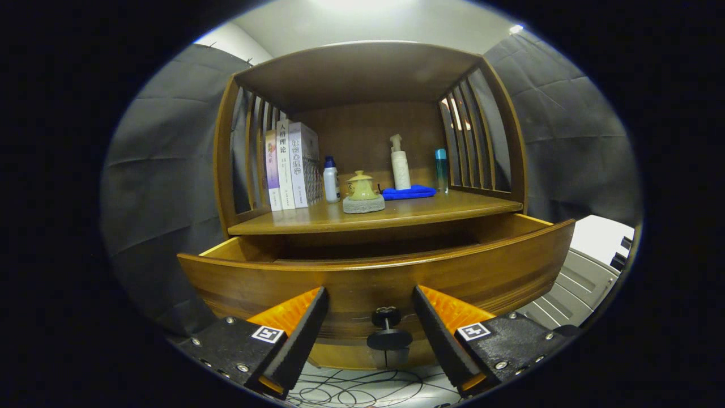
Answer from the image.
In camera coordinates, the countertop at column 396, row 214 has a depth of 28.0 centimetres.
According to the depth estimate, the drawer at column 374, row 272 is 13.5 centimetres from the camera.
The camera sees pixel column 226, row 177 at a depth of 26.2 centimetres.
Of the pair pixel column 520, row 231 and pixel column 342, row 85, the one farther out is pixel column 342, row 85.
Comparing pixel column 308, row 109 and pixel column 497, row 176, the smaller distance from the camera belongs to pixel column 497, row 176.
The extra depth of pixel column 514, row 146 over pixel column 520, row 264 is 9.1 centimetres.
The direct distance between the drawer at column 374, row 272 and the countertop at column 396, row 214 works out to 15.8 centimetres.
